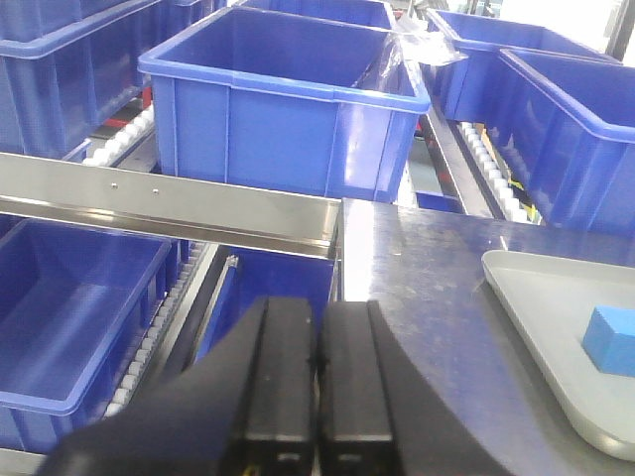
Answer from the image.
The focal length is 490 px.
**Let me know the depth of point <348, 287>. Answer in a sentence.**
Point <348, 287> has a depth from the camera of 0.439m.

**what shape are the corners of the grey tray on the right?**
rounded

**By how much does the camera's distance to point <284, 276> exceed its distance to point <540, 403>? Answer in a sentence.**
Along the optical axis, point <284, 276> is offset behind point <540, 403> by 0.903m.

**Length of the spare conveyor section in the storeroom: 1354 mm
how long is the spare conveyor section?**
1354 mm

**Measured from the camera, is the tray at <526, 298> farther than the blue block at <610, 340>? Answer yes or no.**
yes

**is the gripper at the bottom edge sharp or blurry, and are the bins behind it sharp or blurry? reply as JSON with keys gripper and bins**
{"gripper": "blurry", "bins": "sharp"}

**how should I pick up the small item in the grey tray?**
grip opposite sides, lift straight up

